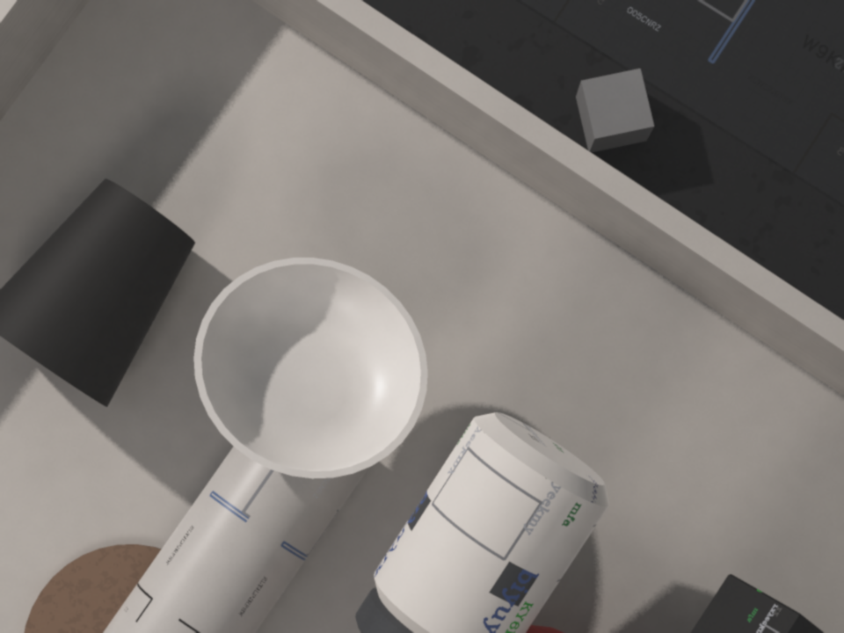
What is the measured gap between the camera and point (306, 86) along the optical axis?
2.642 feet

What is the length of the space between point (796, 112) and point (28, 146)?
0.825 m

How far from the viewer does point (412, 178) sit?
79.9cm

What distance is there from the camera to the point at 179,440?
782 millimetres

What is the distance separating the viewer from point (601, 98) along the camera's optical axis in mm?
780

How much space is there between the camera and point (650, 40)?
1464mm

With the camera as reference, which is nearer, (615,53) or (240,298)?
(240,298)

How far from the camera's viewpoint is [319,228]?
31.34 inches

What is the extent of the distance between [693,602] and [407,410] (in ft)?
0.540

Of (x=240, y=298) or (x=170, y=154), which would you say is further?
(x=170, y=154)

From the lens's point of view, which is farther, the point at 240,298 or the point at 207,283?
the point at 207,283

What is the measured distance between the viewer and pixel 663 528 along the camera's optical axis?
30.59 inches

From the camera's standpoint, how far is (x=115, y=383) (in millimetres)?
748

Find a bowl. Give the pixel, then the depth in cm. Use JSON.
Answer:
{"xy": [310, 367], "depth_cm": 73.0}

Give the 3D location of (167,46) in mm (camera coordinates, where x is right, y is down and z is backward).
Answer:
(-118, -126, -808)

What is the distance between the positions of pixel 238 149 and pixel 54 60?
96 mm

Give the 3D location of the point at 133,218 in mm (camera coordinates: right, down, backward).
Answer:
(-122, -41, -736)

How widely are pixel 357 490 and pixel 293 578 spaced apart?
48 millimetres
